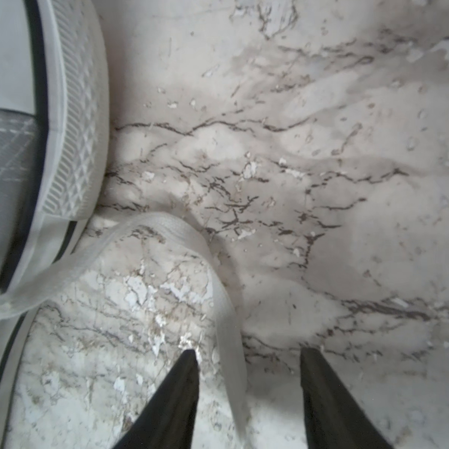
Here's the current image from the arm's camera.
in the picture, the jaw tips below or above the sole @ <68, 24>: below
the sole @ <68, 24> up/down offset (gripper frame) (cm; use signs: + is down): -10.6
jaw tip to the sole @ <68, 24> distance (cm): 12.9
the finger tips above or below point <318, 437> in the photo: above
